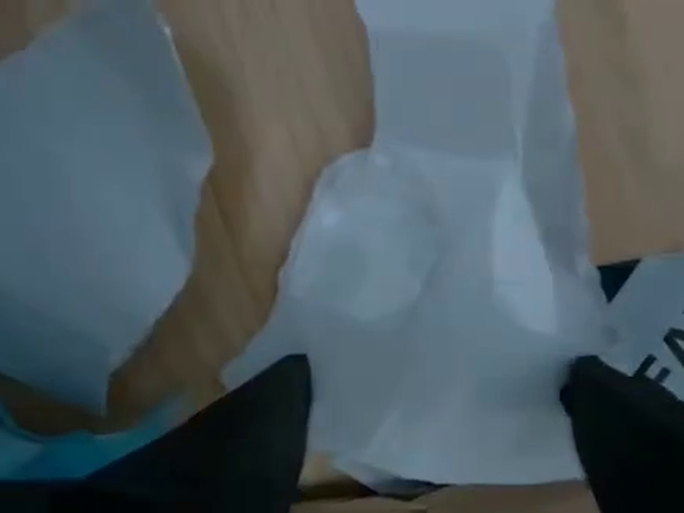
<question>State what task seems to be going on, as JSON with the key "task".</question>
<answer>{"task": "picking up a crumpled white sheet"}</answer>
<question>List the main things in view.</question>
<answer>White sheets, brown surface, black gripper fingers, blue item</answer>
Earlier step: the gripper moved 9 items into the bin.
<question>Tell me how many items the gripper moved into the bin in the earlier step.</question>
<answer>The gripper moved 9 items into the bin.</answer>
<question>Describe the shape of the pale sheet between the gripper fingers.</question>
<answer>Irregular, with ragged edges</answer>
<question>Give the horizontal offset in the image from the fingertips to the crumpled white paper at <441, 269>.</question>
<answer>right: 2 mm</answer>
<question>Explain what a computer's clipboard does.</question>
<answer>It temporarily holds copied or cut data so that it can be pasted elsewhere.</answer>
<question>Give me the depth of the crumpled white paper at <441, 269>.</question>
<answer>about 106 mm</answer>
